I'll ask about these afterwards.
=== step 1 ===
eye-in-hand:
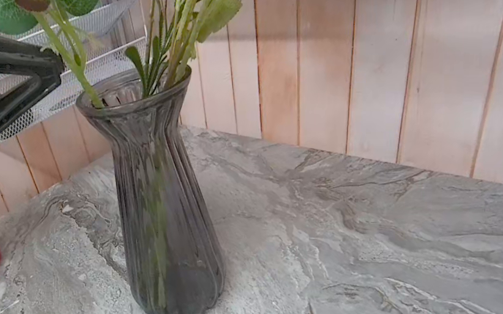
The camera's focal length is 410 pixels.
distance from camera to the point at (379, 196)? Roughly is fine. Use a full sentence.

The z-distance from the camera to the point at (379, 196) is 0.55 m.

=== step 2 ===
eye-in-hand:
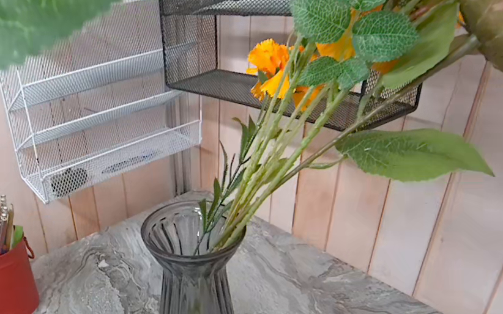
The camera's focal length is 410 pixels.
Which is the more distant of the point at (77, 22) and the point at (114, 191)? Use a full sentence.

Ranking the point at (77, 22) and the point at (114, 191) by depth, the farther comes out as the point at (114, 191).

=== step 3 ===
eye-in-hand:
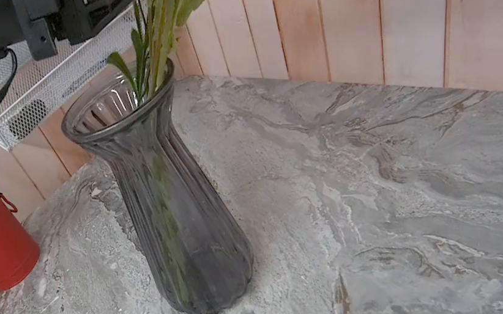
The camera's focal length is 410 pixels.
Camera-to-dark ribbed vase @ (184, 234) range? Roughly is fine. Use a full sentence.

Measured from the camera, the dark ribbed vase @ (184, 234) is 0.34 m away.

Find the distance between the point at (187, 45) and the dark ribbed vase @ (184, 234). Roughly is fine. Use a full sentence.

Taking depth into account, the point at (187, 45) and the dark ribbed vase @ (184, 234) are 0.55 m apart.

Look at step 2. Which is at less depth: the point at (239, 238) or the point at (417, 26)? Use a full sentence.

Of the point at (239, 238) and the point at (417, 26), the camera is closer to the point at (417, 26).

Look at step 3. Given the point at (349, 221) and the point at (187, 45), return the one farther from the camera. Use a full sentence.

Of the point at (349, 221) and the point at (187, 45), the one with the larger depth is the point at (187, 45).

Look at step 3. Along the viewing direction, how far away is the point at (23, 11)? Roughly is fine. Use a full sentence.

The estimated depth of the point at (23, 11) from the camera is 0.20 m.

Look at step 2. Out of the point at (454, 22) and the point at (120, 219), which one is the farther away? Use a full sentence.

Of the point at (454, 22) and the point at (120, 219), the more distant from the viewpoint is the point at (120, 219).

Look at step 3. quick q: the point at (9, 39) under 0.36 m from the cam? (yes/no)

Yes

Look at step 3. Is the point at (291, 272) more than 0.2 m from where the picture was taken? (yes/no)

Yes

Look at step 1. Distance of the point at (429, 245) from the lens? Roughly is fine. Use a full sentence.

The z-distance from the camera to the point at (429, 245) is 0.47 m.

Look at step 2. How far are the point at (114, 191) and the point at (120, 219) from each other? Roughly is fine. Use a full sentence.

The distance from the point at (114, 191) to the point at (120, 219) is 0.07 m.

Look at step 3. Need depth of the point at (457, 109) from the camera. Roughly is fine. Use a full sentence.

The point at (457, 109) appears at a camera distance of 0.52 m.

